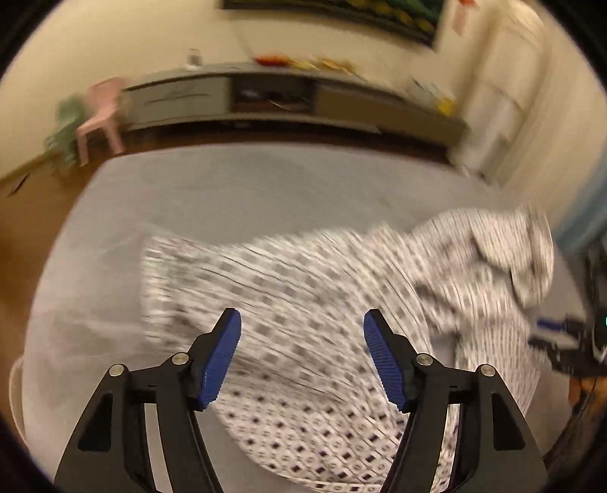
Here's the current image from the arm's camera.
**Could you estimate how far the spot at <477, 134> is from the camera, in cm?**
approximately 123.2cm

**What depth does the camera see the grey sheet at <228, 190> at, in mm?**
approximately 328mm

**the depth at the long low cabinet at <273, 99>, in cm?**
approximately 125.0cm

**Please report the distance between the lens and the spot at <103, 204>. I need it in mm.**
approximately 287mm

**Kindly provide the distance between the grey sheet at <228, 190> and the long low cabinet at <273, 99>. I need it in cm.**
approximately 126.0cm

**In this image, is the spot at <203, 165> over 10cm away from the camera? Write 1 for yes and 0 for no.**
1

